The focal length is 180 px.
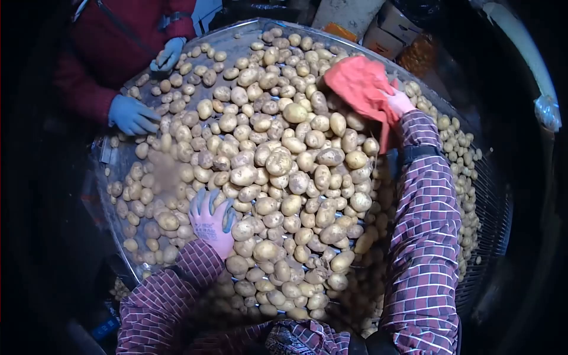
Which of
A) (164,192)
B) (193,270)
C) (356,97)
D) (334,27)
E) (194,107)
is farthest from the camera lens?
(334,27)

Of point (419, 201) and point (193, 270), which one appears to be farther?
point (193, 270)

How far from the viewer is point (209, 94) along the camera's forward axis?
0.461 m

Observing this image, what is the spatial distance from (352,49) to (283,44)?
0.747 ft

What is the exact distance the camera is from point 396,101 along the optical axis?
0.325m

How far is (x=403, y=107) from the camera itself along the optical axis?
0.321 m

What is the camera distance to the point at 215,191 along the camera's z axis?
0.363m

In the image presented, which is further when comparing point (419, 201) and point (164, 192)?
point (164, 192)

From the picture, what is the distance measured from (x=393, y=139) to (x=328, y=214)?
23.0 cm

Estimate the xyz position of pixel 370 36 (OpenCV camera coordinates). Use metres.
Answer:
(0.639, -1.091, 1.035)

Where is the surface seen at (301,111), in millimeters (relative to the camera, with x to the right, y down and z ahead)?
(25, -142, 395)

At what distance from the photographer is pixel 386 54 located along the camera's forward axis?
107.8 centimetres

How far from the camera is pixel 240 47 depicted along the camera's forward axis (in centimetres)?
48.0

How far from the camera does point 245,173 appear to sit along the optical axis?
0.342m

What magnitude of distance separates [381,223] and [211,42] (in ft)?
2.508

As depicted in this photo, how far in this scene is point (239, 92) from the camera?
16.47 inches

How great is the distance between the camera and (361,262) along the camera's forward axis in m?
0.395

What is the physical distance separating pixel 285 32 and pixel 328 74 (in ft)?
1.027

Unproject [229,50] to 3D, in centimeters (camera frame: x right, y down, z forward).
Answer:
(-20.0, -41.1, 47.8)

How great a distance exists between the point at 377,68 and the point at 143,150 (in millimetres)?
652

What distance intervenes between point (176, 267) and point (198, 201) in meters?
0.151

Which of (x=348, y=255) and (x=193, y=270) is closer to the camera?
(x=193, y=270)

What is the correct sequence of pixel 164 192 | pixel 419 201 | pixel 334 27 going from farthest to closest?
1. pixel 334 27
2. pixel 164 192
3. pixel 419 201
